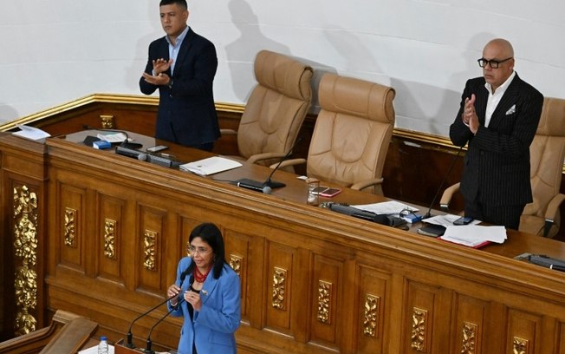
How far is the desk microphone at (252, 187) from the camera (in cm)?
1223.4
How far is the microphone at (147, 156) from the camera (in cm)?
1291.4
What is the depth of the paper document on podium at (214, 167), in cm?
1301.6
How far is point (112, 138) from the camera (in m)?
13.570
